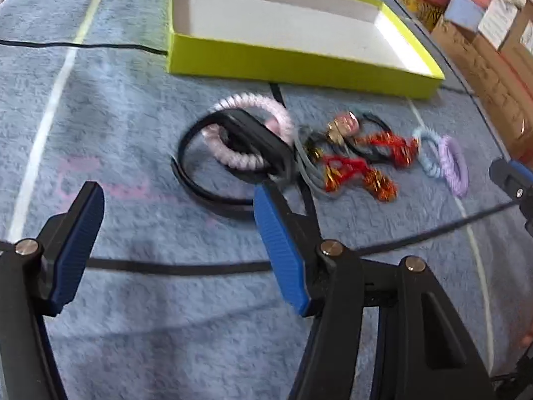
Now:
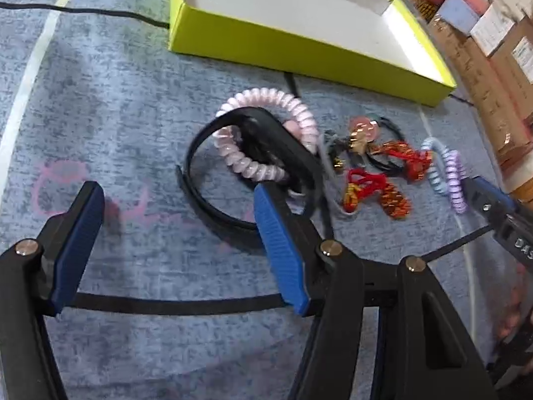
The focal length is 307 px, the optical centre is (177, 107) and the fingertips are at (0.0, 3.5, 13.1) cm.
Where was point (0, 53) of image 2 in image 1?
[31, 81]
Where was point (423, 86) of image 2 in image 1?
[410, 81]
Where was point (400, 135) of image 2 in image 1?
[387, 127]
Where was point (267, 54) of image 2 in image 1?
[254, 68]
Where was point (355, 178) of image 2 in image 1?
[334, 164]
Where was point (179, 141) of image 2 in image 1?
[175, 141]
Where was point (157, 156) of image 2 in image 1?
[157, 153]
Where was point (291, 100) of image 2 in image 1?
[268, 101]
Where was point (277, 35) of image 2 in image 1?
[264, 52]
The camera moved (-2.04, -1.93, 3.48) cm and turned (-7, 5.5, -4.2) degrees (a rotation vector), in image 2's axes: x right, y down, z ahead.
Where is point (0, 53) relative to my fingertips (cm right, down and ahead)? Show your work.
In image 1: (31, 81)
Lens distortion: too large to triangulate
Depth ≈ 15.0 cm
Right of the camera ≈ -9.9 cm
Down from the camera ≈ -3.0 cm
Offset = (right, down, depth) - fingertips = (-9.9, -3.0, 15.0) - (0.0, 3.5, 13.1) = (-9.9, -6.5, 1.9) cm
Between the fingers? no
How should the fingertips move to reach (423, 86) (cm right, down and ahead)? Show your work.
In image 1: (410, 81)
Lens distortion: too large to triangulate
Depth ≈ 20.1 cm
Right of the camera ≈ 21.1 cm
Down from the camera ≈ -1.8 cm
Offset = (right, down, depth) - fingertips = (21.1, -1.8, 20.1) - (0.0, 3.5, 13.1) = (21.1, -5.3, 7.0) cm
Between the fingers? no
